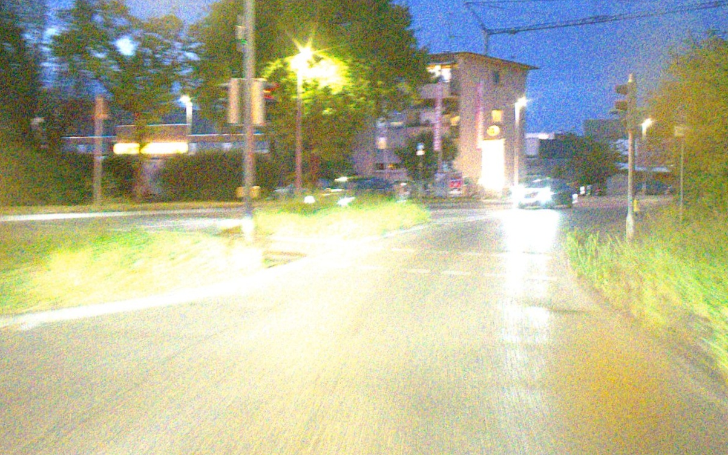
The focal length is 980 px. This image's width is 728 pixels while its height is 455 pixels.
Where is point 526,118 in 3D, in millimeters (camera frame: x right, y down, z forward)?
(13238, -8496, 79366)

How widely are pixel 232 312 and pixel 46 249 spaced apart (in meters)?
3.60

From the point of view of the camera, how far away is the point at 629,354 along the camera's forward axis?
874cm

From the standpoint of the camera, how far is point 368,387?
22.9 ft

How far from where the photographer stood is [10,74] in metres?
36.2

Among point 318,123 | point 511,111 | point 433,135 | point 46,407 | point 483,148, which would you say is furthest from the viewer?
point 511,111

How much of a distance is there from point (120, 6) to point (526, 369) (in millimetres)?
27227

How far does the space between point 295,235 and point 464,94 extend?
51.1 meters

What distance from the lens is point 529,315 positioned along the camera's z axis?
36.2 ft

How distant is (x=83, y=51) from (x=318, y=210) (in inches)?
533

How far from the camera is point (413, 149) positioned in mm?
64845

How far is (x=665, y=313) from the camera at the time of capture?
958 centimetres

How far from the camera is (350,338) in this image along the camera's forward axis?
9182mm

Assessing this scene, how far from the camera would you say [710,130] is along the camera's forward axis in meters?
19.0

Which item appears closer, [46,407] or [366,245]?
[46,407]

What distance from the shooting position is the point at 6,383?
665 cm

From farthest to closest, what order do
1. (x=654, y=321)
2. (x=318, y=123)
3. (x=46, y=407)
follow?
(x=318, y=123) → (x=654, y=321) → (x=46, y=407)

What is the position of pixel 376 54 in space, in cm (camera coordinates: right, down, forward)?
(49, -680, 4002)

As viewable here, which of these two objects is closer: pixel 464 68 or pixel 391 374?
pixel 391 374

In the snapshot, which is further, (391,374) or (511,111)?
(511,111)

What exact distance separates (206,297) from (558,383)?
17.0 ft

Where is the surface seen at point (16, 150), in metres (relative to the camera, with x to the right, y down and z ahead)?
(-12.32, -2.60, 34.50)

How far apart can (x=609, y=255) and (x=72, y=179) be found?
27.1m
